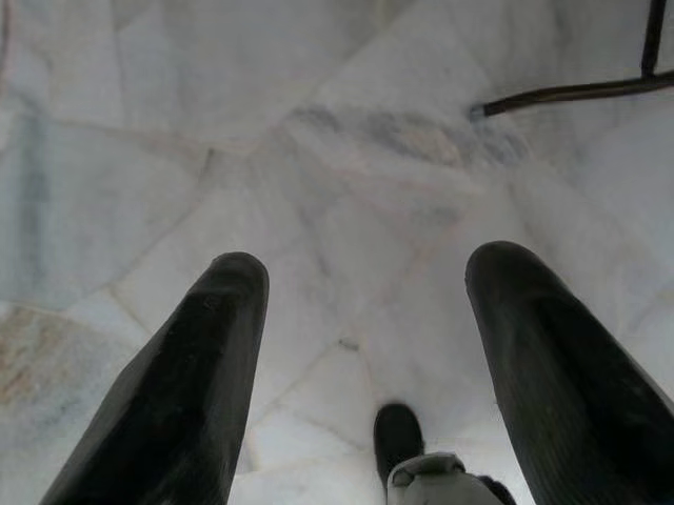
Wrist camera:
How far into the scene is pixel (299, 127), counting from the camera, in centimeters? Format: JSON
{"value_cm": 70.2}
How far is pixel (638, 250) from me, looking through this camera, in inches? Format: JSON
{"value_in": 25.8}
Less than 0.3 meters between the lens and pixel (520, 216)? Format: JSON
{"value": false}
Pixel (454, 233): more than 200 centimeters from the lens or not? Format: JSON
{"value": false}
